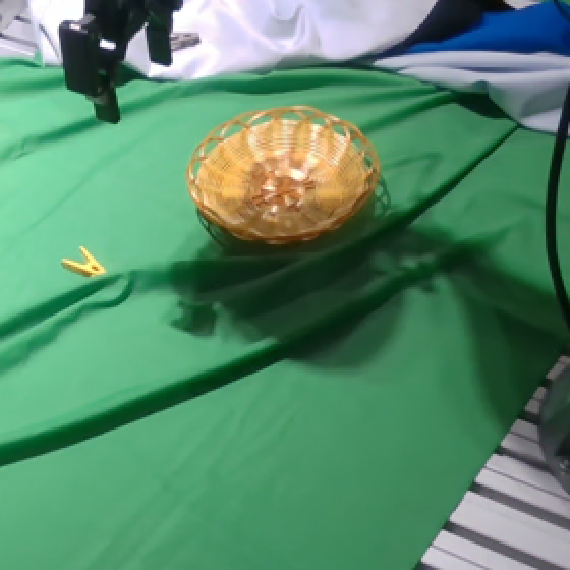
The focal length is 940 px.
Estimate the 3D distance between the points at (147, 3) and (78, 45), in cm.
7.9
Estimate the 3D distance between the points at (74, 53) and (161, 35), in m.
0.124
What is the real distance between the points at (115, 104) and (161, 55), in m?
0.091
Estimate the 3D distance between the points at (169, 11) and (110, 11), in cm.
10.1
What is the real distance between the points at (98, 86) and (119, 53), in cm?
3.2
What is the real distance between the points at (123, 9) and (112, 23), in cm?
1.5
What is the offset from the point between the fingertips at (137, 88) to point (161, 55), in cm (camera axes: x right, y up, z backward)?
2.0, 3.4, -1.8
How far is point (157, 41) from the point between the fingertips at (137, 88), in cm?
4.8
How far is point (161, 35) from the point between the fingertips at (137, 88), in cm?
5.2
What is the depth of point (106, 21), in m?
0.742
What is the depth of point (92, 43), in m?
0.731
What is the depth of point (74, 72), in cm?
75.6
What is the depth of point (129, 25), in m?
0.758
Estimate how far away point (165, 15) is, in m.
0.819
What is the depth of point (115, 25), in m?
0.754
